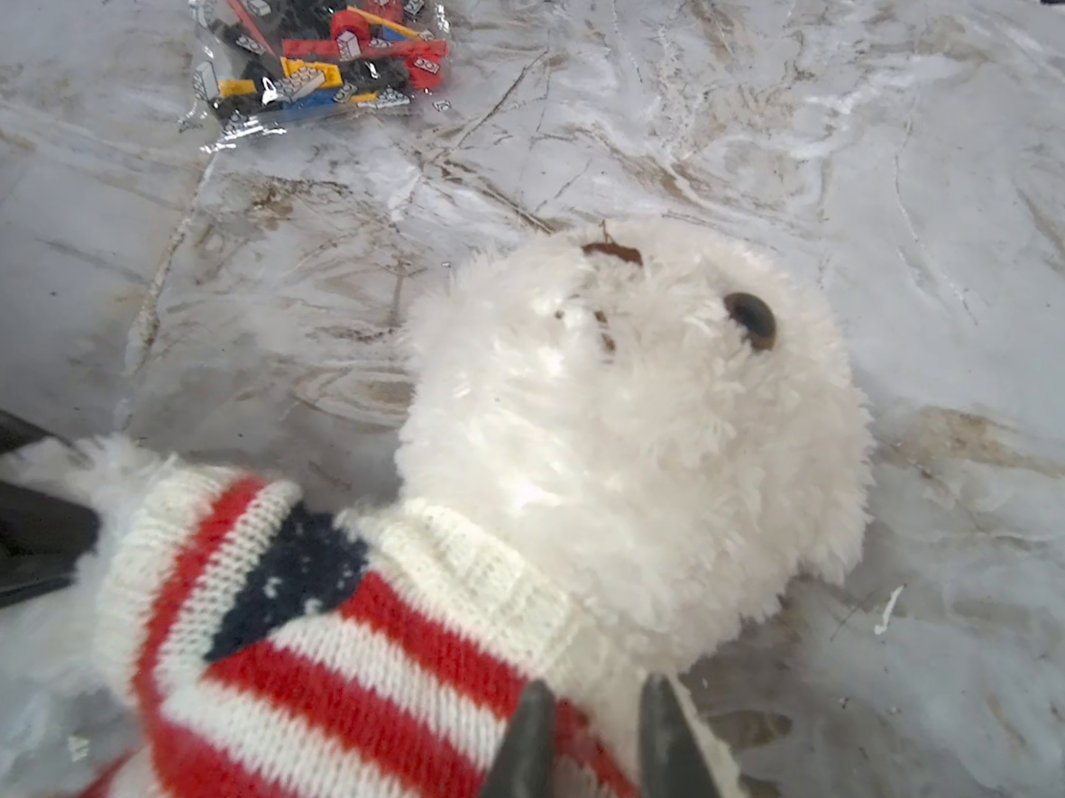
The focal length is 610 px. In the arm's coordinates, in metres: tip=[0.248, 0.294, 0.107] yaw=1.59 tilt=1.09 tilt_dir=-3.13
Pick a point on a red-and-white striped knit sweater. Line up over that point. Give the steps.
Red-and-white striped knit sweater: pixel (296, 793)
Spot straight below the gripper: (590, 713)
Gap right in the image ≈ -0.043 m
Gap up in the image ≈ -0.010 m
Image right, in the arm's axes = (cos(yaw), sin(yaw)) = (cos(1.59), sin(1.59)) = (-0.019, 1.000)
Image up, in the arm's axes = (-sin(yaw), cos(yaw)) = (-1.000, -0.019)
Move = gap right * image right + gap up * image up = -0.043 * (-0.019, 1.000) + (-0.010) * (-1.000, -0.019) = (0.011, -0.043) m
Goal = tip + move = (0.248, 0.294) + (0.011, -0.043) = (0.259, 0.251) m
Distance to move = sqrt(0.011^2 + (-0.043)^2) = 0.044 m
Lined up already (within 0.02 m)? 0.044 >= 0.02, so no
